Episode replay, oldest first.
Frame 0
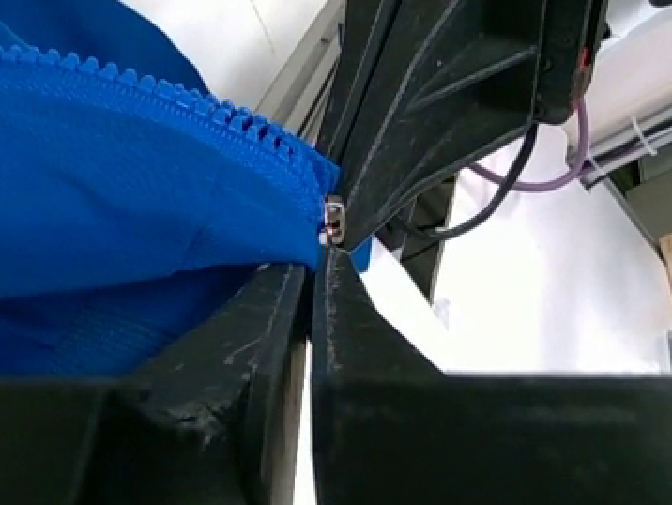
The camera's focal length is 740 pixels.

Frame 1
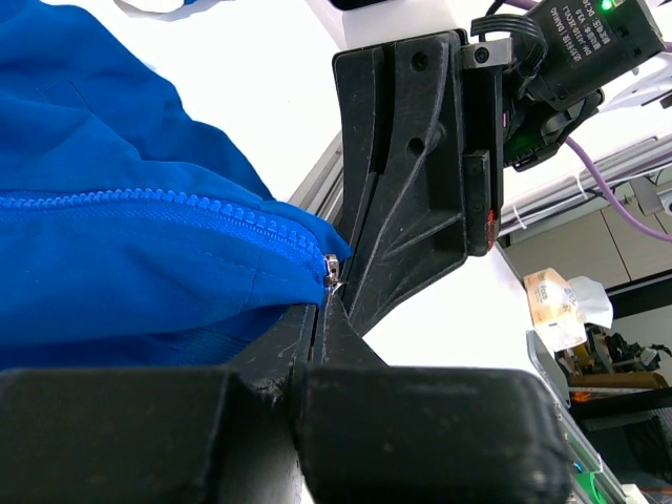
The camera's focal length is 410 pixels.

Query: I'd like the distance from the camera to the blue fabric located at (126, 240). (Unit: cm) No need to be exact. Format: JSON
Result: {"estimate_cm": 12}
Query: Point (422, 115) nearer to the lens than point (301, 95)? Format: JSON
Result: {"estimate": true}
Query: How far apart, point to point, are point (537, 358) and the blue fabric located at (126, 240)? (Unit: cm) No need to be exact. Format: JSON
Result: {"estimate_cm": 76}
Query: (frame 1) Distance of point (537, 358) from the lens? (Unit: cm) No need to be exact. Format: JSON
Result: {"estimate_cm": 72}
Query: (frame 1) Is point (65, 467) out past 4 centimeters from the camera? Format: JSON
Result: {"estimate": false}
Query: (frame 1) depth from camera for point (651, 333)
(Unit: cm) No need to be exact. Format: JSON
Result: {"estimate_cm": 377}
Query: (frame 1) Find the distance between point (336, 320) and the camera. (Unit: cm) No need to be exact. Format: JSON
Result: {"estimate_cm": 11}
